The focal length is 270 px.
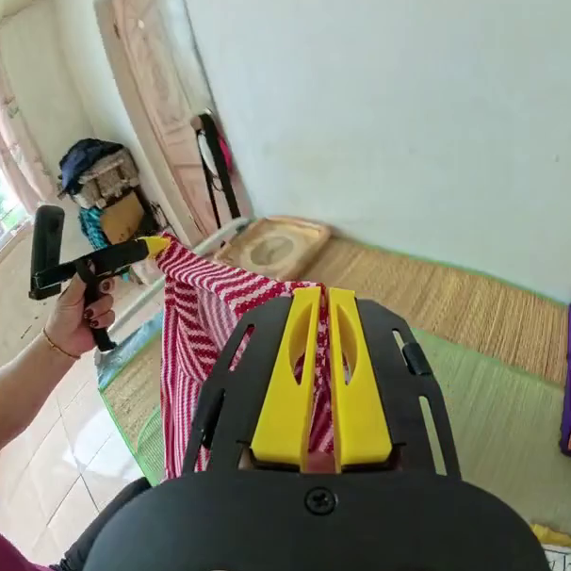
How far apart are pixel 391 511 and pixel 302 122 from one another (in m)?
0.957

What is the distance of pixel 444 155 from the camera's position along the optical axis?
0.567 meters

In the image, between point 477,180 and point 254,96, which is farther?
point 254,96

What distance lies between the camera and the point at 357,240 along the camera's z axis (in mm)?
992

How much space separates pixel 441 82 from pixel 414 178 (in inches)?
11.19

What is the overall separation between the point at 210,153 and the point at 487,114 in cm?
111.5

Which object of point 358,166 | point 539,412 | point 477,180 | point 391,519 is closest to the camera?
point 391,519

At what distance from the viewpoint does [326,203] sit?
979mm

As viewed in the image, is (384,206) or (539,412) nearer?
(539,412)

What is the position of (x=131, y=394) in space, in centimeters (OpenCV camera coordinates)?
(-55.5, 37.1, 81.6)

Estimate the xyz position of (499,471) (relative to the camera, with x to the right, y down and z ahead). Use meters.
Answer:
(0.431, 0.387, 0.343)

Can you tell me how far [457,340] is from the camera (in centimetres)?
58.7

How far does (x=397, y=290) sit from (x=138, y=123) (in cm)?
198.2

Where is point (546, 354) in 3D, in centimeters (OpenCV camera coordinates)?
(66.4, 17.4, 45.2)

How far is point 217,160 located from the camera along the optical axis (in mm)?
1171

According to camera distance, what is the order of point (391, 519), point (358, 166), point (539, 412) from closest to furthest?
point (391, 519)
point (539, 412)
point (358, 166)

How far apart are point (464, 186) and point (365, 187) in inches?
12.68

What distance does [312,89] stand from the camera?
682mm

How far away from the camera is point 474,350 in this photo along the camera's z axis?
550mm

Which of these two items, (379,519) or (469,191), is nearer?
(379,519)

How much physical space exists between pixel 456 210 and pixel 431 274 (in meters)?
0.222

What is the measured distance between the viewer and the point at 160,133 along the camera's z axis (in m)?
1.560

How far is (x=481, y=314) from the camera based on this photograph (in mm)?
606
